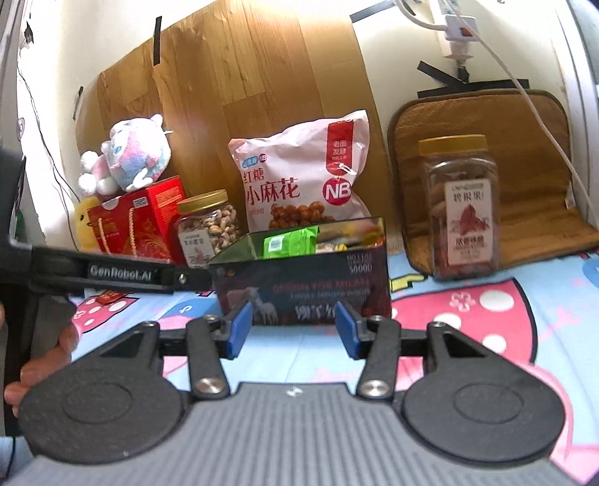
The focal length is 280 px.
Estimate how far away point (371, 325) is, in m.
0.09
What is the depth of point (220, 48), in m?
0.39
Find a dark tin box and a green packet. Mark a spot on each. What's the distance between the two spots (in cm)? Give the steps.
Dark tin box: pixel (296, 289), depth ≈ 26.7 cm
Green packet: pixel (298, 242), depth ≈ 29.0 cm
Gap in the image plane ≈ 4.6 cm
Depth gap = 29.0 - 26.7 = 2.3 cm
Total distance = sqrt(gap in the image plane^2 + depth gap^2) = sqrt(4.6^2 + 2.3^2) = 5.1 cm
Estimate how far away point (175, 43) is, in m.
0.40
